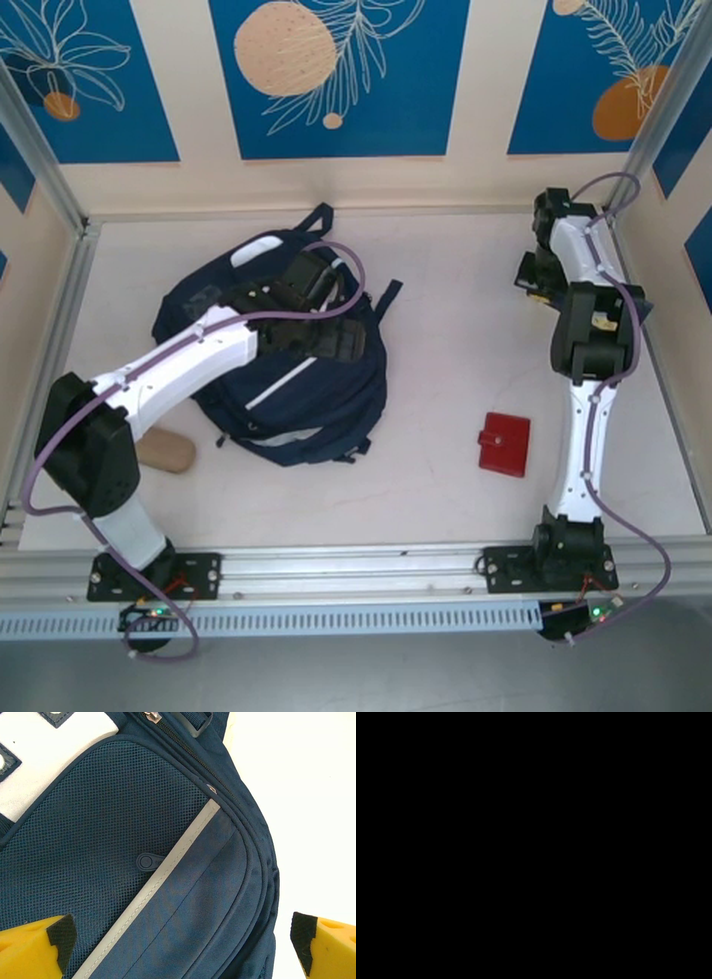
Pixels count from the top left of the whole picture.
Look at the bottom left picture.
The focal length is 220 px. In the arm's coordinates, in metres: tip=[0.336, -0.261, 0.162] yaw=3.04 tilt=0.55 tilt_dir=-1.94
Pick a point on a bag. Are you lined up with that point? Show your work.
Bag: at (139, 851)
Where the gripper would land: (167, 900)
Error right in the picture ≈ -0.020 m
Error up in the picture ≈ 0.036 m
Picture right, in the arm's axes = (cos(yaw), sin(yaw)) = (cos(3.04), sin(3.04)) = (-0.995, 0.101)
Picture up, in the arm's axes = (-sin(yaw), cos(yaw)) = (-0.101, -0.995)
Move = error right * picture right + error up * picture up = -0.020 * (-0.995, 0.101) + 0.036 * (-0.101, -0.995) = (0.016, -0.038) m
New position = tip + move = (0.336, -0.261) + (0.016, -0.038) = (0.352, -0.299) m
Length of the move = sqrt(0.016^2 + (-0.038)^2) = 0.041 m
Lined up (within 0.02 m)? 0.041 >= 0.02, so no
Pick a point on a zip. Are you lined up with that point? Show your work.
Zip: at (183, 745)
Where the gripper would land: (167, 900)
Error right in the picture ≈ 0.015 m
Error up in the picture ≈ 0.124 m
Picture right, in the arm's axes = (cos(yaw), sin(yaw)) = (cos(3.04), sin(3.04)) = (-0.995, 0.101)
Picture up, in the arm's axes = (-sin(yaw), cos(yaw)) = (-0.101, -0.995)
Move = error right * picture right + error up * picture up = 0.015 * (-0.995, 0.101) + 0.124 * (-0.101, -0.995) = (-0.027, -0.122) m
New position = tip + move = (0.336, -0.261) + (-0.027, -0.122) = (0.309, -0.383) m
Length of the move = sqrt((-0.027)^2 + (-0.122)^2) = 0.125 m
Lined up (within 0.02 m)? 0.125 >= 0.02, so no
